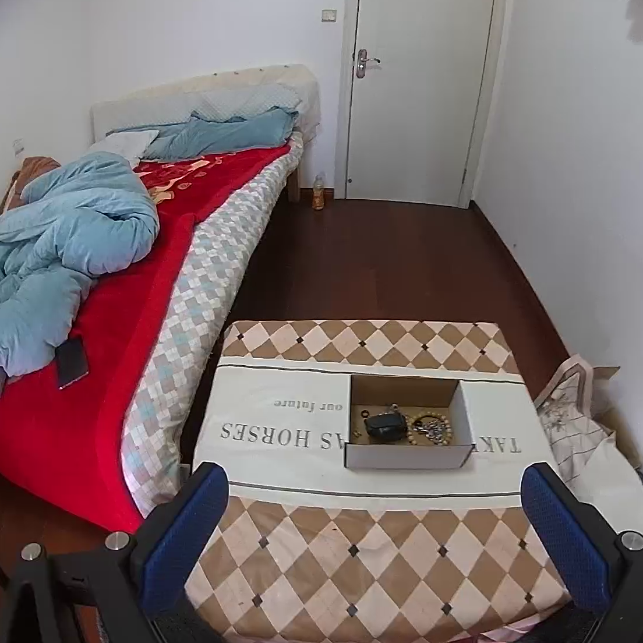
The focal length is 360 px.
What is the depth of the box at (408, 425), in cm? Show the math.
Physical span ≈ 14.1 cm
Edges: (408, 469), (409, 377)
Span in pixels = √((409 − 408)² + (469 − 377)²) = 92 px
Depth = focal length × physical span / span in pixels = 360 × 14.1 / 92 = 55.2 cm
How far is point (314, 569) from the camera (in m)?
0.398
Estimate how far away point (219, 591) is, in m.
0.357
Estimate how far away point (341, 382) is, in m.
0.613
